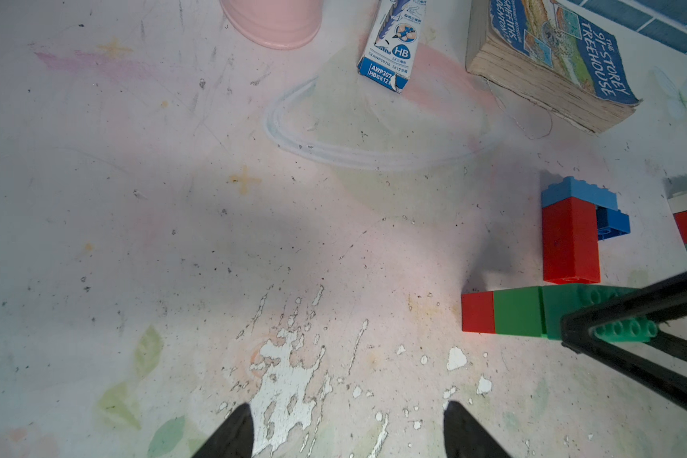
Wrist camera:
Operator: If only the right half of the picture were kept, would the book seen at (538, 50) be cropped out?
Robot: no
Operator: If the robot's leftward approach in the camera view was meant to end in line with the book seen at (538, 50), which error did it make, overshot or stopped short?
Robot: overshot
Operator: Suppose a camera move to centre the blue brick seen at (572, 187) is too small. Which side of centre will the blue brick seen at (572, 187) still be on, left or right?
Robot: right
